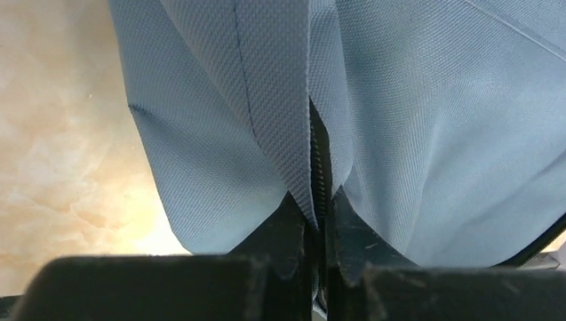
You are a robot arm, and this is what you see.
<question>What's the distance from my viewpoint to the surface at x=372, y=1?</question>
<answer>185 mm</answer>
<question>The surface at x=408, y=12 and the surface at x=514, y=117: which is further from the camera?</question>
<answer>The surface at x=514, y=117</answer>
<question>What's the distance from my viewpoint to the surface at x=140, y=93?</question>
<answer>164 mm</answer>
<question>How far is the surface at x=305, y=204 from where the picture was taken?</question>
<answer>110 mm</answer>
<question>What distance is there between the surface at x=140, y=93 and the surface at x=372, y=1?</question>
<answer>118 mm</answer>
